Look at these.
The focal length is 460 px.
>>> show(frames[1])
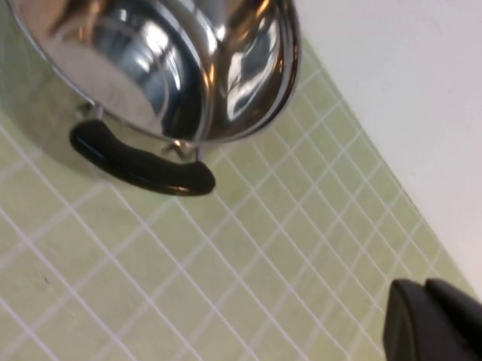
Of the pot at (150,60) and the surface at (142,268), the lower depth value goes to the surface at (142,268).
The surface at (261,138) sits 0.509 metres from the camera.
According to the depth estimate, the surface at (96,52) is 0.419 metres from the camera.
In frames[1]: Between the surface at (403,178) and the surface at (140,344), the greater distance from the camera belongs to the surface at (403,178).
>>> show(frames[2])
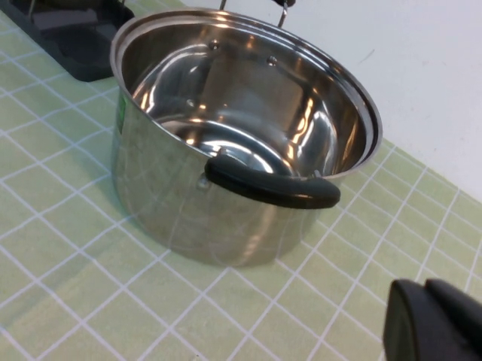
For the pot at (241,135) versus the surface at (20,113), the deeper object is the pot at (241,135).
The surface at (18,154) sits 0.414 metres from the camera.
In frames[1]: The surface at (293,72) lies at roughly 0.368 metres from the camera.
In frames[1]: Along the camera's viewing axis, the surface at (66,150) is 0.373 metres out.
